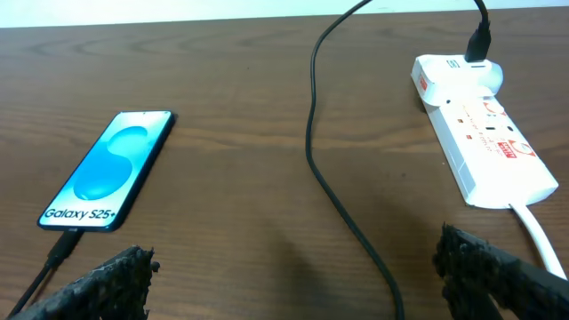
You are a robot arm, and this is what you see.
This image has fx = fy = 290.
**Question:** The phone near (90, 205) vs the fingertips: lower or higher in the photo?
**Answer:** The phone near (90, 205) is higher in the photo.

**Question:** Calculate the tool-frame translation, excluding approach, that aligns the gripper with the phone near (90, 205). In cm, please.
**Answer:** It's 17.2 centimetres to the left and 7.3 centimetres down.

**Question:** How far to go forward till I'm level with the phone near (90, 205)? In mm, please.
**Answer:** 142 millimetres ahead.

